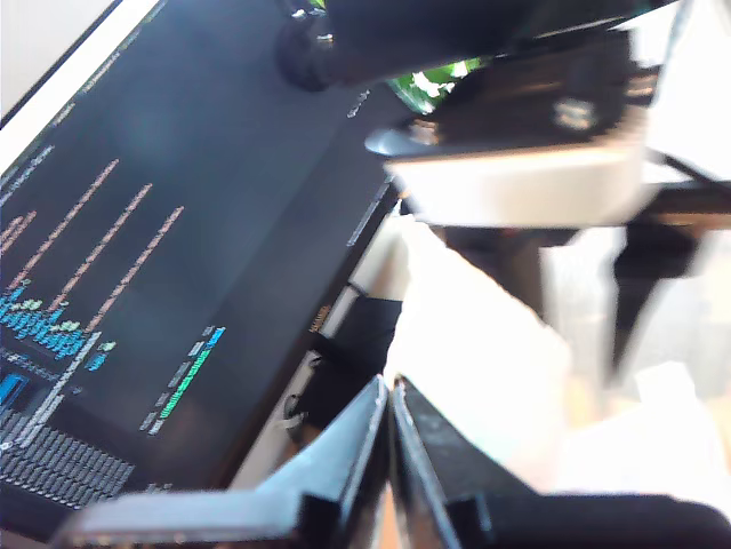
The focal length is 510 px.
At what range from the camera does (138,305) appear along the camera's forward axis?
0.45m

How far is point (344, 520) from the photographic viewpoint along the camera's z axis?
79 millimetres

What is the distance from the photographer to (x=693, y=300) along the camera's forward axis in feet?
1.30

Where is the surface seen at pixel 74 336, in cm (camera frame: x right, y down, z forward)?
(-24.4, 4.6, 42.5)

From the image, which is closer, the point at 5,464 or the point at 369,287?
the point at 5,464

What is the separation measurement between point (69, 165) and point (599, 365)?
460 mm

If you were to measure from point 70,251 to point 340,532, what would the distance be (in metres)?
0.43

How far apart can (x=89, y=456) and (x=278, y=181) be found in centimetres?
29.5

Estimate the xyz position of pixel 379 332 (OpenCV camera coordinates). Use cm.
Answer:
(0.8, 6.3, 63.1)

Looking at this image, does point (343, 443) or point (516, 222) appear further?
point (516, 222)

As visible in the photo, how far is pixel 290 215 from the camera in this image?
524mm

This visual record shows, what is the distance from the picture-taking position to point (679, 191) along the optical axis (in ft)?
0.64

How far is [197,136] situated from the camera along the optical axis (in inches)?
18.72

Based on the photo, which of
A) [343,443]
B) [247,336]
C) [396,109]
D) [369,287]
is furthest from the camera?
[369,287]

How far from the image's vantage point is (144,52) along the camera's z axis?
0.45 m

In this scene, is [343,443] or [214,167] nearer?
[343,443]

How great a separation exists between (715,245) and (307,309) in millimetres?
365

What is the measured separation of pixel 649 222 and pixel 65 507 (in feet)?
1.52

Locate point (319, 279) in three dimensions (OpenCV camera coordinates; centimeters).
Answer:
(-5.7, -0.1, 54.2)

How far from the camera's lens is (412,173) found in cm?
14.9

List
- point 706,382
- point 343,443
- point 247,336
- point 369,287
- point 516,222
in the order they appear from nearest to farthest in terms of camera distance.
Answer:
point 343,443
point 516,222
point 706,382
point 247,336
point 369,287

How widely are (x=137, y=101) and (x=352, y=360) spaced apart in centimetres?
36.0

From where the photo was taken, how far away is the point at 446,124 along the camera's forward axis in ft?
0.50
